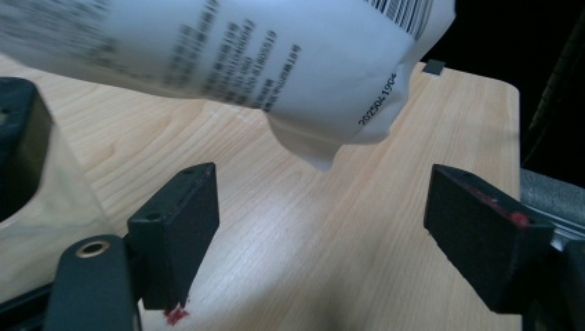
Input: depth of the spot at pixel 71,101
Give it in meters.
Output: about 0.266 meters
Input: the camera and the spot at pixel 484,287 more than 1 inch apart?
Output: yes
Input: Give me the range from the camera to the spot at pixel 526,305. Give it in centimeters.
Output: about 6.8 centimeters
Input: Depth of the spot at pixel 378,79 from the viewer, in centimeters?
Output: about 9.1 centimeters
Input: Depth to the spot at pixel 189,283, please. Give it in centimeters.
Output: about 7.8 centimeters
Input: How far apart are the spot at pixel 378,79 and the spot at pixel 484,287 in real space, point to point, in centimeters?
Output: about 6.3 centimeters
